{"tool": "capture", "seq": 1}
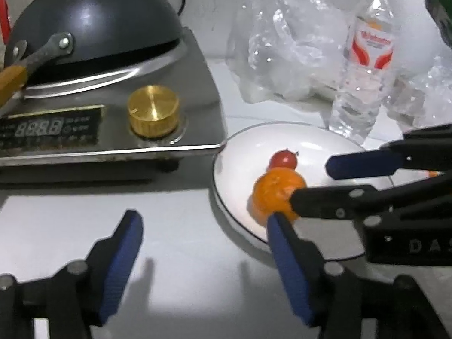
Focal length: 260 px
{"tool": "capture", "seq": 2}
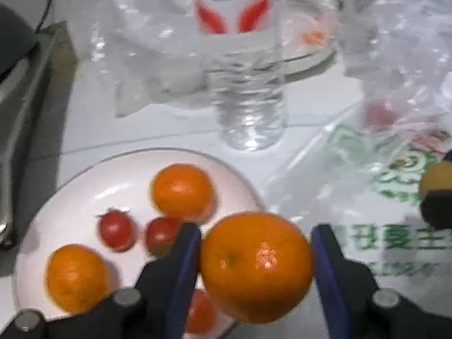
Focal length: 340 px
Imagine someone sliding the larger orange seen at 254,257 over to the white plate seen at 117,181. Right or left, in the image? left
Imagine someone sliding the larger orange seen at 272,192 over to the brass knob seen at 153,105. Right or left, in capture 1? left
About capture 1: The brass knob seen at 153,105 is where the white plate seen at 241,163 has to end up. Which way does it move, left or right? left
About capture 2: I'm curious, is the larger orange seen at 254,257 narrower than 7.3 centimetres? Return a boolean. true
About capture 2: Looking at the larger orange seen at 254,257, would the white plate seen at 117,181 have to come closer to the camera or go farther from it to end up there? closer
